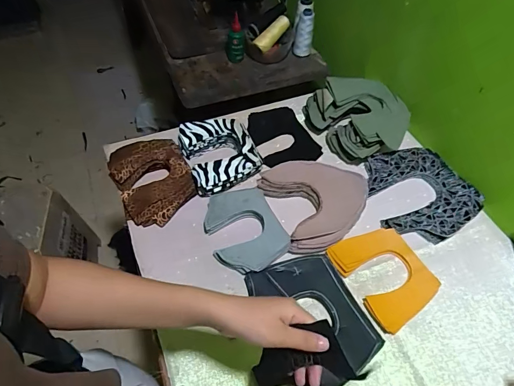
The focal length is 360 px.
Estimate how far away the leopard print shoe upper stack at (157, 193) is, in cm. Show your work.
Edge pixels: (130, 143), (164, 226)
True span ≈ 16.9 cm
Span in the image = sqrt((164 - 130)^2 + (226 - 143)^2) = 90 px
Depth = focal length * true span / span in the image = 360 * 16.9 / 90 = 67.6 cm
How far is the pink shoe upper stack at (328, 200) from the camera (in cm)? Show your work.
Edge pixels: (257, 186), (367, 186)
True span ≈ 19.6 cm
Span in the image = 367 - 257 = 110 px
Depth = focal length * true span / span in the image = 360 * 19.6 / 110 = 64.1 cm
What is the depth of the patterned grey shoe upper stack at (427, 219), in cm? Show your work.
Edge pixels: (368, 195), (482, 196)
True span ≈ 21.0 cm
Span in the image = sqrt((482 - 368)^2 + (196 - 195)^2) = 114 px
Depth = focal length * true span / span in the image = 360 * 21.0 / 114 = 66.3 cm
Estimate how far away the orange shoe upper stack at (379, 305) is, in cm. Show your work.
Edge pixels: (346, 238), (414, 317)
True span ≈ 16.5 cm
Span in the image = sqrt((414 - 346)^2 + (317 - 238)^2) = 104 px
Depth = focal length * true span / span in the image = 360 * 16.5 / 104 = 57.1 cm
